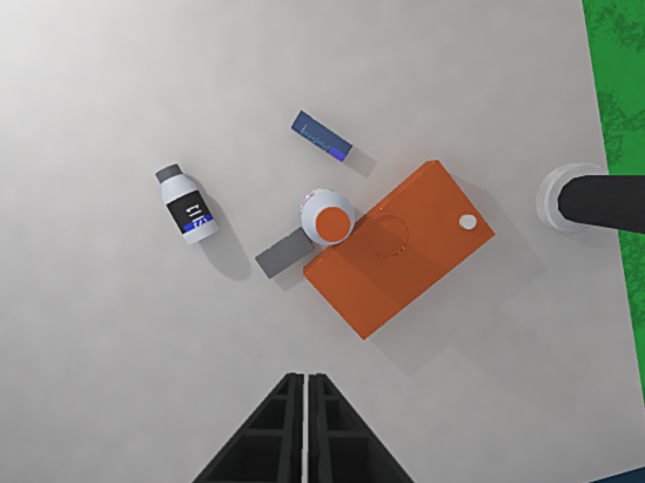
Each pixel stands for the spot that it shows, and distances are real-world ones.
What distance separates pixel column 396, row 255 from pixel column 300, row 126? 19.7 centimeters
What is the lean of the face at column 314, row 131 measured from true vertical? 89 degrees
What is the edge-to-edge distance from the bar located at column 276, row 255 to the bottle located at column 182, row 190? 5.9 centimeters
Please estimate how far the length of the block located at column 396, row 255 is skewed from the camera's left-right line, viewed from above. 41 degrees
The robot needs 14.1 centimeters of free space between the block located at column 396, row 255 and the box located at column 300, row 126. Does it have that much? no
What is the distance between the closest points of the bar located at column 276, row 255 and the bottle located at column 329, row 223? 0.8 centimeters
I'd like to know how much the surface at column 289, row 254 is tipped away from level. 0 degrees
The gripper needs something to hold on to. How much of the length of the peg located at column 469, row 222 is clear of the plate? 0.8 centimeters
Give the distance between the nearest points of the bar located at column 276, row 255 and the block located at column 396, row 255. 1.1 centimeters
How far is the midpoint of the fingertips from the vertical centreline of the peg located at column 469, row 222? 20.4 centimeters
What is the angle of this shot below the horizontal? 80 degrees
